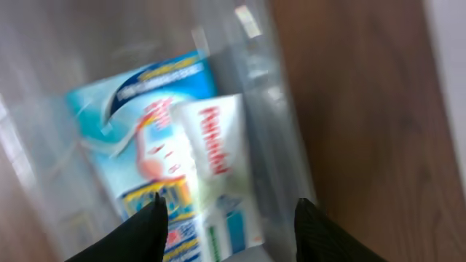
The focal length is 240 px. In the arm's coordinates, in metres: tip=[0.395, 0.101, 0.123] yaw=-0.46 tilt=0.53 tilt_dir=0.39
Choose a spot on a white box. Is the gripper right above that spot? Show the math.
White box: at (218, 167)
Where the gripper would land: (189, 172)
Gap right in the image ≈ 0.021 m
Gap up in the image ≈ 0.004 m
Image right, in the arm's axes = (cos(yaw), sin(yaw)) = (cos(-0.46), sin(-0.46)) = (0.896, -0.444)
Image up, in the arm's axes = (-sin(yaw), cos(yaw)) = (0.444, 0.896)
Move = gap right × image right + gap up × image up = 0.021 × (0.896, -0.444) + 0.004 × (0.444, 0.896) = (0.021, -0.006) m
Target = tip + move = (0.395, 0.101) + (0.021, -0.006) = (0.416, 0.095) m
Length of the move = √(0.021² + (-0.006)²) = 0.022 m
Lined up (within 0.02 m)? 0.022 ≥ 0.02, so no
